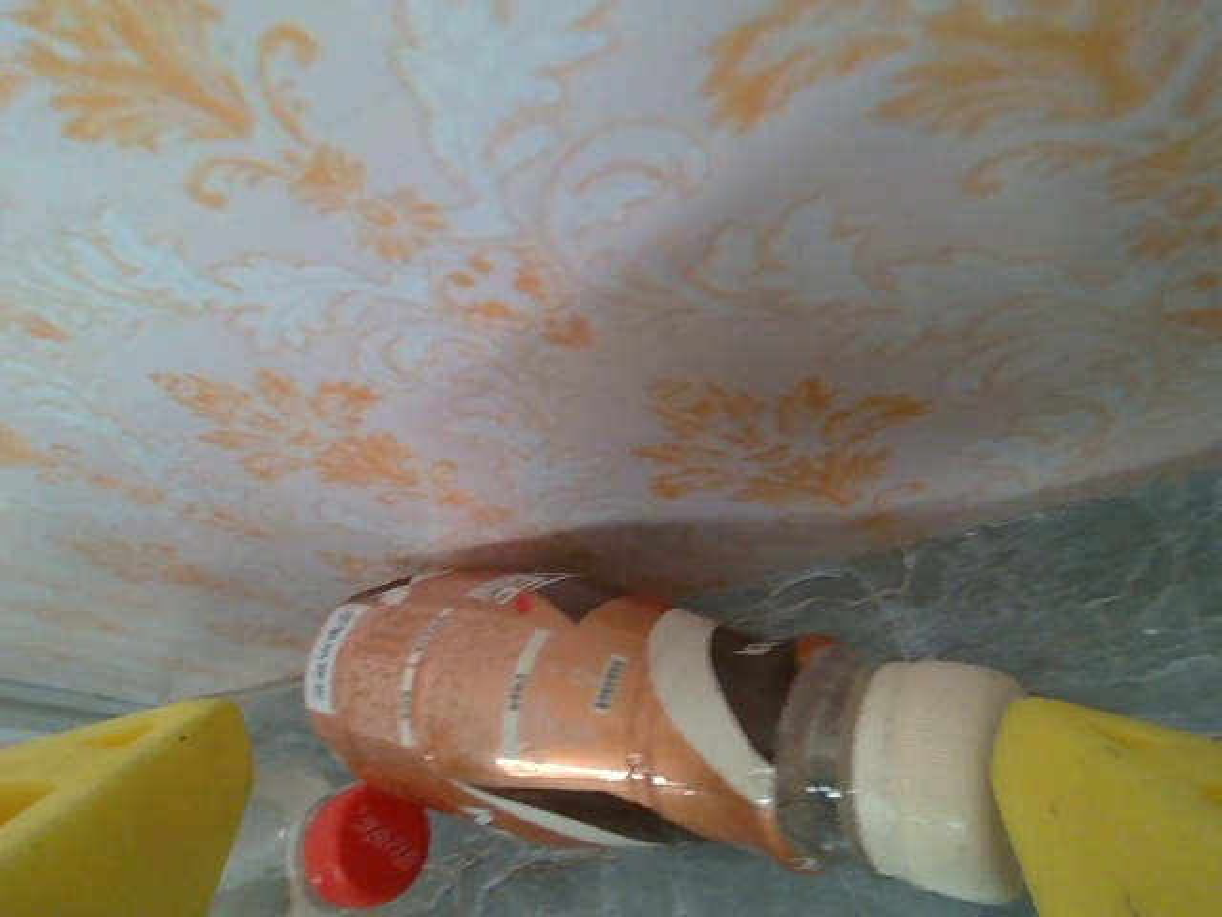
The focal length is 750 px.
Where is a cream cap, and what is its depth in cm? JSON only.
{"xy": [930, 831], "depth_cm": 9.7}
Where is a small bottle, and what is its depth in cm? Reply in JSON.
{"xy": [554, 707], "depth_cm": 13.7}
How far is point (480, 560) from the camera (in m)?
0.21
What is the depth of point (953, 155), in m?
0.08
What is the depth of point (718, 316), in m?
0.11
